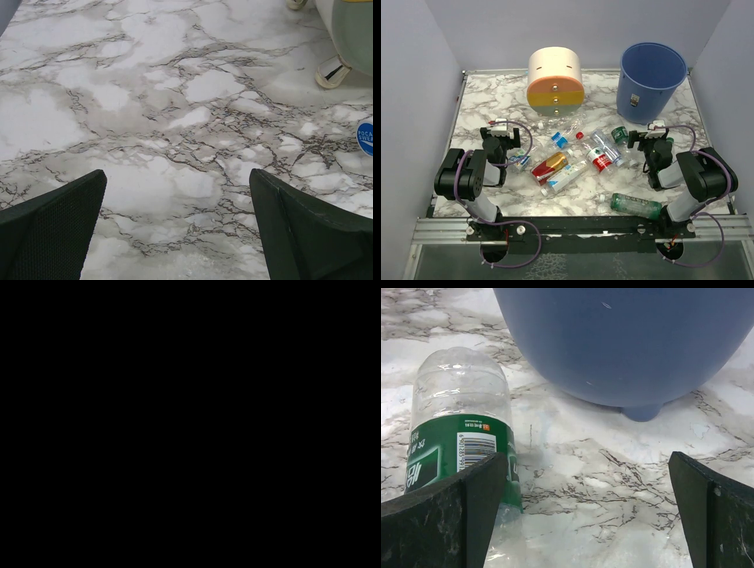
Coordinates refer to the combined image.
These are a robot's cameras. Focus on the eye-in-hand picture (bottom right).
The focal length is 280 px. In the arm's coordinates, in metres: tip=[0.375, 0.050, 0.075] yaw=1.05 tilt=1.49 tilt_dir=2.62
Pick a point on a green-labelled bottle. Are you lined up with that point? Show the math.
Green-labelled bottle: pixel (462, 434)
Going straight down, the gripper lands at: (587, 499)
Gap right in the image ≈ -0.070 m
Gap up in the image ≈ 0.016 m
Image right, in the arm's axes = (cos(yaw), sin(yaw)) = (cos(1.05), sin(1.05)) = (0.498, 0.867)
Image up, in the arm's axes = (-sin(yaw), cos(yaw)) = (-0.867, 0.498)
Move = gap right × image right + gap up × image up = -0.070 × (0.498, 0.867) + 0.016 × (-0.867, 0.498) = (-0.049, -0.053) m
Target = tip + move = (0.375, 0.050) + (-0.049, -0.053) = (0.326, -0.003) m
Length of the move = √((-0.049)² + (-0.053)²) = 0.072 m
Lined up (within 0.02 m)? 0.072 ≥ 0.02, so no
